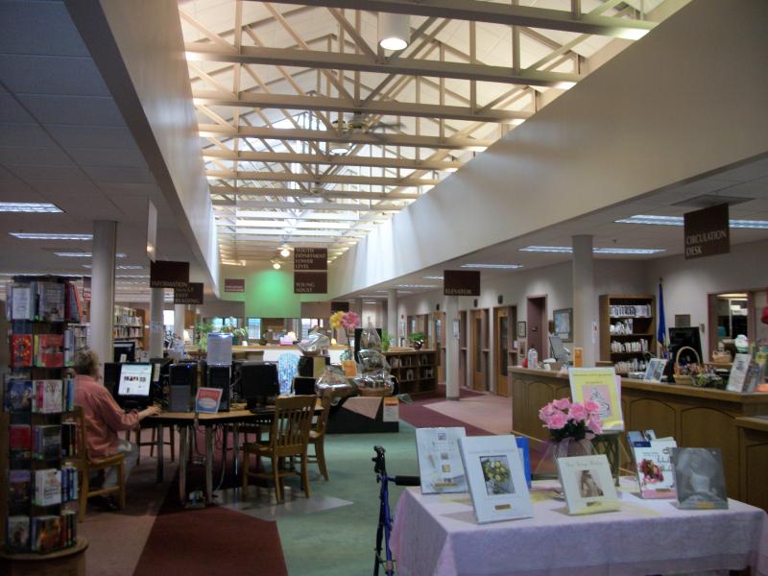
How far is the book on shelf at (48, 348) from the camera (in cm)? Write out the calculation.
Endpoints: (49, 333), (49, 367)
True span ≈ 19.8 cm
Span in the image = 367 - 333 = 34 px
Focal length ≈ 670 px
Depth = focal length × true span / span in the image = 670 × 19.8 / 34 = 390.2 cm
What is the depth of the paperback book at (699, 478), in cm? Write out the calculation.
Endpoints: (699, 447), (699, 509)
True span ≈ 27.6 cm
Span in the image = 509 - 447 = 62 px
Depth = focal length × true span / span in the image = 670 × 27.6 / 62 = 298.3 cm
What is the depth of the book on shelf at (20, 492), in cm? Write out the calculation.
Endpoints: (20, 469), (20, 514)
True span ≈ 25.3 cm
Span in the image = 514 - 469 = 45 px
Depth = focal length × true span / span in the image = 670 × 25.3 / 45 = 376.7 cm
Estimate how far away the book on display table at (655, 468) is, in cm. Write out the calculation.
Endpoints: (651, 430), (651, 498)
True span ≈ 32.4 cm
Span in the image = 498 - 430 = 68 px
Depth = focal length × true span / span in the image = 670 × 32.4 / 68 = 319.2 cm
